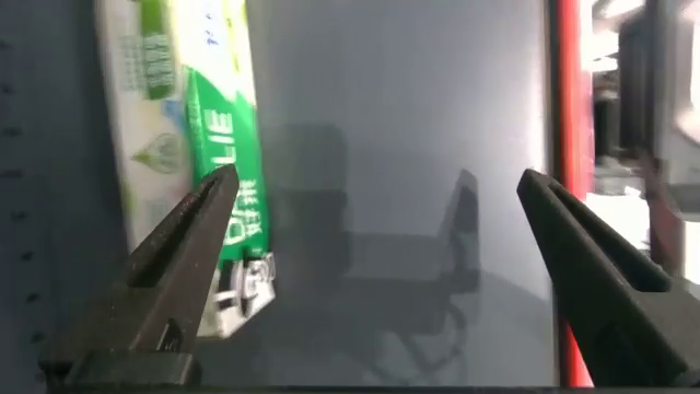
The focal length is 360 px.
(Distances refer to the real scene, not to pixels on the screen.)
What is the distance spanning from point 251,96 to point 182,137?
49 millimetres

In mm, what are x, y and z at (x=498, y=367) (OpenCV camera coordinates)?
(72, 80, 171)

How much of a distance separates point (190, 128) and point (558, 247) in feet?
0.446

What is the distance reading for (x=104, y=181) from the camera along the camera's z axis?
207 millimetres

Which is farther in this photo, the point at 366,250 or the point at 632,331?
the point at 366,250

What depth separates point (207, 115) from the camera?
14.7 cm

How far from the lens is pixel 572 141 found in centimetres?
16.5

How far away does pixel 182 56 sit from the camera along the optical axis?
0.137 m

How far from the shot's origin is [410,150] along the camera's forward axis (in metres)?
0.172

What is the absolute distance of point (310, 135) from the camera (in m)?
0.178

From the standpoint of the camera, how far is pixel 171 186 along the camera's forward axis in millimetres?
143

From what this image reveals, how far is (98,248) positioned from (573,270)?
23.7cm

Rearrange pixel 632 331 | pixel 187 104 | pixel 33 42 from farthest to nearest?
1. pixel 33 42
2. pixel 187 104
3. pixel 632 331

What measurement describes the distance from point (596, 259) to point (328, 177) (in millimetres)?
118

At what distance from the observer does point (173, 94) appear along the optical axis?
140mm

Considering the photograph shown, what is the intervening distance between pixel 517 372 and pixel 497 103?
12.8 cm

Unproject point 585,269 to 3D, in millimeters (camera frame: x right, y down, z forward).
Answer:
(60, 17, 91)

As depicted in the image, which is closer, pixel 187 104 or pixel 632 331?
pixel 632 331

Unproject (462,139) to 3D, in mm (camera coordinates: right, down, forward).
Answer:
(53, -29, 169)

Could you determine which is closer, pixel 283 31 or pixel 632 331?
pixel 632 331

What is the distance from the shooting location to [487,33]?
16.4cm

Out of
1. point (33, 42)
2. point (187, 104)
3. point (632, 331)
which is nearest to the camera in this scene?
point (632, 331)

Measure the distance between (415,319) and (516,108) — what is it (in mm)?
111
